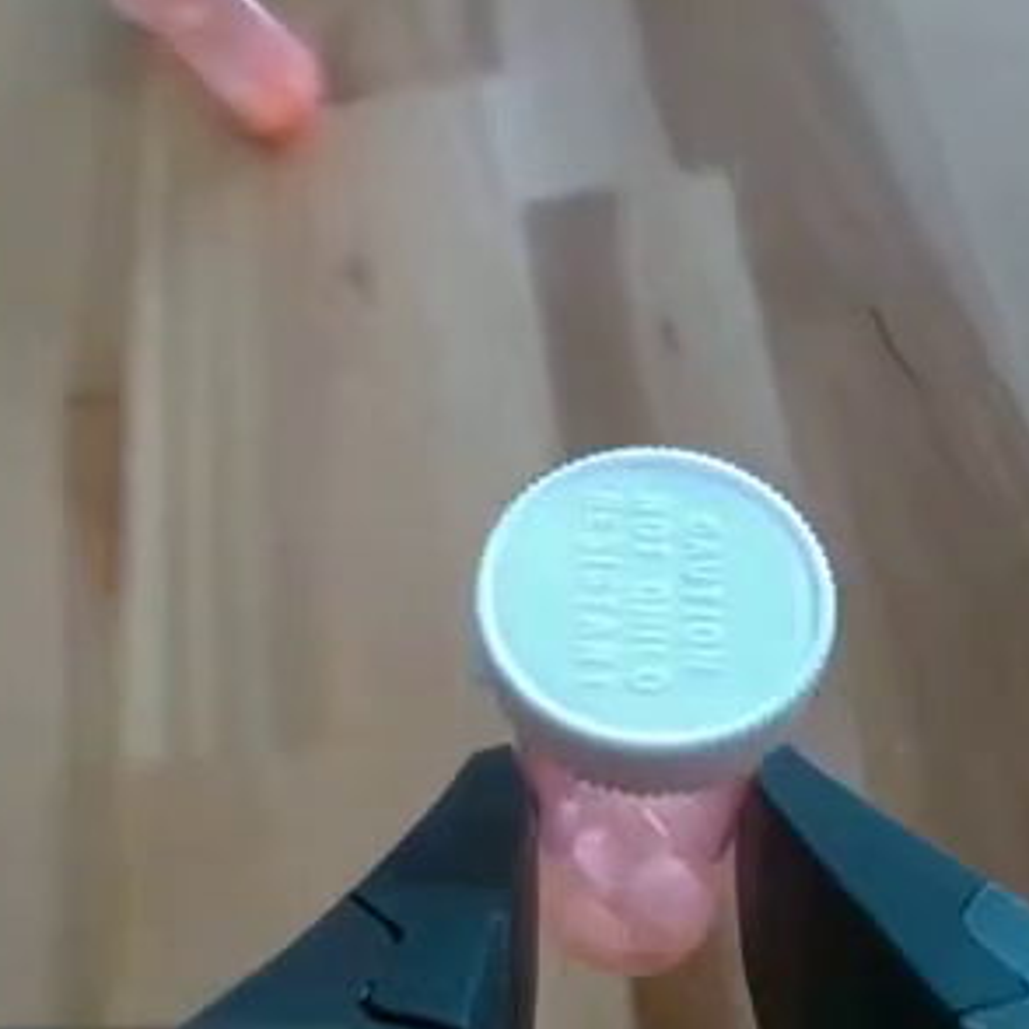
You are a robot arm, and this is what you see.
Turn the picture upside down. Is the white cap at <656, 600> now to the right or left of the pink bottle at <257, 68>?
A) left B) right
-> A
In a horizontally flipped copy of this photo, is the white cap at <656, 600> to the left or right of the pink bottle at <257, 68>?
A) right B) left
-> B
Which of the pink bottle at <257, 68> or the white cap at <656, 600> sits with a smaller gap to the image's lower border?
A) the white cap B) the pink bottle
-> A
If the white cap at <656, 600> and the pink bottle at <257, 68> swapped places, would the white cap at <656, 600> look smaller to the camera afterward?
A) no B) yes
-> B
